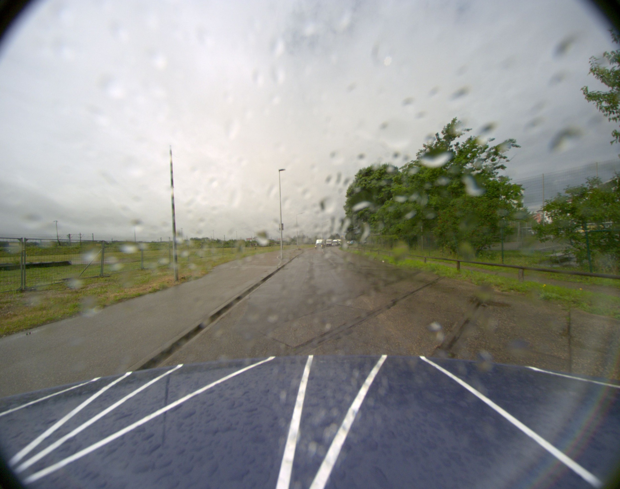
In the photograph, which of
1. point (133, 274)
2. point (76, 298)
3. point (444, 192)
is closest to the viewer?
point (76, 298)

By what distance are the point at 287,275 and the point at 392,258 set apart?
30.4 ft

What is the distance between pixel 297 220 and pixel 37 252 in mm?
43948

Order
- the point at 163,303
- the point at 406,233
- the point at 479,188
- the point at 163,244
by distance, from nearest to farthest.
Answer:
the point at 163,303, the point at 479,188, the point at 163,244, the point at 406,233

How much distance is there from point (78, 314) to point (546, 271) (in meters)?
16.3

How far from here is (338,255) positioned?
79.3 ft

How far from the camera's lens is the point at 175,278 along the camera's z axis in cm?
1054

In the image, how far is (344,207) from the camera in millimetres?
43542

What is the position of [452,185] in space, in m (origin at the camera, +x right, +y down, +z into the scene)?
(11.56, -5.00, 17.81)

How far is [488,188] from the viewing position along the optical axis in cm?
1533

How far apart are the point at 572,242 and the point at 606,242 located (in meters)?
0.86

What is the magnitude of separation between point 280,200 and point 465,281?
16725 millimetres

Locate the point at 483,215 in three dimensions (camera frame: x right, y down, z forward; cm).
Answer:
(958, -176, 1212)

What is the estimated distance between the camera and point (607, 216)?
268 inches

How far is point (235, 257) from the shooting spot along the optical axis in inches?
936

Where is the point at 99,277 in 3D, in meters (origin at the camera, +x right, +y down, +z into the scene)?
(-12.02, 1.72, 12.37)

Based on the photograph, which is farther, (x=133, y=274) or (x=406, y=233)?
(x=406, y=233)

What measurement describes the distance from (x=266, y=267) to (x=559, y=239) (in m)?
14.1

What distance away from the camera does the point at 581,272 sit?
313 inches

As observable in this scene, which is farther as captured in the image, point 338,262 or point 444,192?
point 444,192

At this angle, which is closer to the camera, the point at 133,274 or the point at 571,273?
the point at 571,273

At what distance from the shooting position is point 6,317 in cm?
556

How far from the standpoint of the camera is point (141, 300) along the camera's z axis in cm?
662
